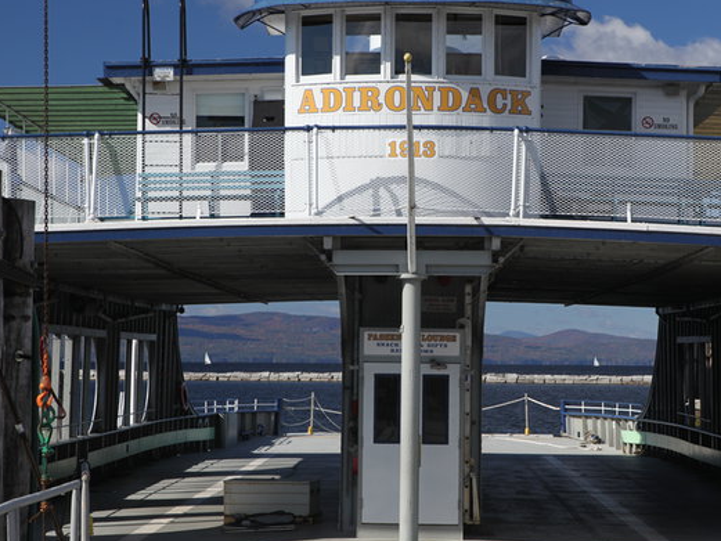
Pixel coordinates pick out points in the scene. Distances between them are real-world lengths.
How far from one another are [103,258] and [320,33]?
4512 mm

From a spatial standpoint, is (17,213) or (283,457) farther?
(283,457)

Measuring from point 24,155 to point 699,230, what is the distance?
28.0 feet

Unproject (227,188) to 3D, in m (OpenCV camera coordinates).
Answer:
(-1.68, -1.03, 16.59)

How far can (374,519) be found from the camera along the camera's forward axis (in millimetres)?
16962

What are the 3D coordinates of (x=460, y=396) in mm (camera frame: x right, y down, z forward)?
(1313, 1660, 17087)

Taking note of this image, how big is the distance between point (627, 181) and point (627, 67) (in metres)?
3.97

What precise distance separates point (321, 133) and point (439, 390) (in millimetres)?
3714

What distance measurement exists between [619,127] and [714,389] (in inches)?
388

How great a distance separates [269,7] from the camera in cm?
1778

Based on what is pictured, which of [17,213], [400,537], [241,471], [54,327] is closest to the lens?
[17,213]

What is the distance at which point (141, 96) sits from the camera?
20.0 m

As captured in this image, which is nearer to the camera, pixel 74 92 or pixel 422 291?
pixel 422 291

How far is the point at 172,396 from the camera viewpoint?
3257 centimetres

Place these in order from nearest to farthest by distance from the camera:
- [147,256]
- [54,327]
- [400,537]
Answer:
[400,537], [147,256], [54,327]

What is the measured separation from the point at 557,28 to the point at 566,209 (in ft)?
11.5

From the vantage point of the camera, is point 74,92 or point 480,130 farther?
point 74,92

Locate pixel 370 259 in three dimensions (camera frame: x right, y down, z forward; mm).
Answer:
(124, -141, 16593)

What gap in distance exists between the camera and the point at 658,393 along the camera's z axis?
33406mm

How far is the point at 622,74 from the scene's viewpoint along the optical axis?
19.5m

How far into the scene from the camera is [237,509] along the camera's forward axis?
18.1m

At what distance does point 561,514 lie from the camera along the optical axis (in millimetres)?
19790

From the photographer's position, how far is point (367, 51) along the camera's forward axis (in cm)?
1773
